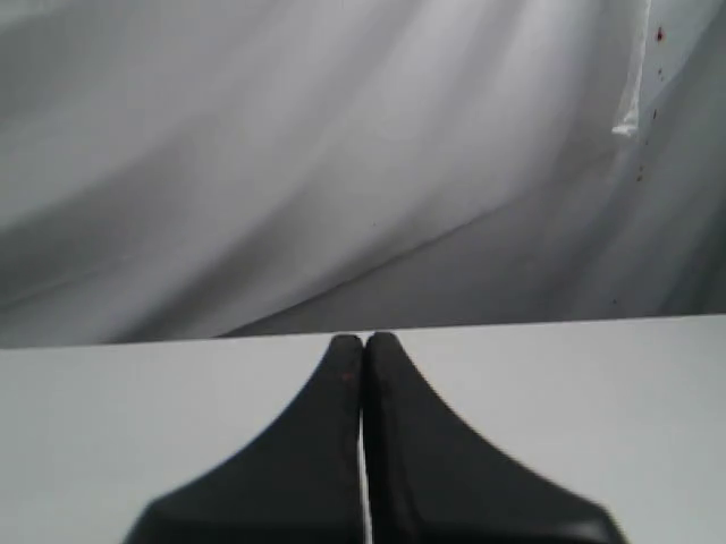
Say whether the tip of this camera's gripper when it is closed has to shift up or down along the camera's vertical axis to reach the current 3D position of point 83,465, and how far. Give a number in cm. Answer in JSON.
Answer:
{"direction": "down", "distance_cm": 17.2}

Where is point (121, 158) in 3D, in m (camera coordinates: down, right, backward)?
(-0.139, -0.373, -0.879)

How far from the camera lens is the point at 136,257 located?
937 millimetres

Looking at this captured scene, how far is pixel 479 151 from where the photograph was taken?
0.992m

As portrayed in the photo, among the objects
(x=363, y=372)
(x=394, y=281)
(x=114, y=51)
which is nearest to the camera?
(x=363, y=372)

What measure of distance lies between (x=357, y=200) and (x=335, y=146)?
0.334 ft

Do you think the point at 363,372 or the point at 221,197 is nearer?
the point at 363,372

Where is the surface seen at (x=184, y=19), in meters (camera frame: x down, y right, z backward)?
(-0.337, -0.261, -0.834)

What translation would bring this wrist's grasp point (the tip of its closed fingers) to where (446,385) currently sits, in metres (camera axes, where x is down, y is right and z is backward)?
(0.129, 0.097, -0.528)

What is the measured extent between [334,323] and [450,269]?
24.4cm

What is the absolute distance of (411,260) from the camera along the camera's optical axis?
3.396 feet

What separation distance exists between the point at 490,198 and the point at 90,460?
0.757 m

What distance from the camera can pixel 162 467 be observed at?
521mm

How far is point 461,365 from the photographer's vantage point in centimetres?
68.7

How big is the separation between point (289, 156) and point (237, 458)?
0.883m

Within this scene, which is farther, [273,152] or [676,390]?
[273,152]

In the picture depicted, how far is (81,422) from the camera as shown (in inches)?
23.06

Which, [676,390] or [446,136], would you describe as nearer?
[676,390]

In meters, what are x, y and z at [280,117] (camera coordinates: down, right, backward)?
(-0.210, -0.130, -0.904)

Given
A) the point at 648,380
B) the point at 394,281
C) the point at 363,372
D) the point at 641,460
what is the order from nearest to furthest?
the point at 363,372 < the point at 641,460 < the point at 648,380 < the point at 394,281

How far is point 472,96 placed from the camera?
95.7 cm

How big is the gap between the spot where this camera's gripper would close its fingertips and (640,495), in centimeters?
47.7

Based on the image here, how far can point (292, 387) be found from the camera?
0.643 meters

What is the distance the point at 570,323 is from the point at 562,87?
17.09 inches

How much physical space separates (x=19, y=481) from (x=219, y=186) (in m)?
0.525

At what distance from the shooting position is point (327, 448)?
0.235ft

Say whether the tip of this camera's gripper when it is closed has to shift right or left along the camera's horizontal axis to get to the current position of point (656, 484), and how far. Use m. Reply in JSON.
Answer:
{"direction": "right", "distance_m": 0.261}
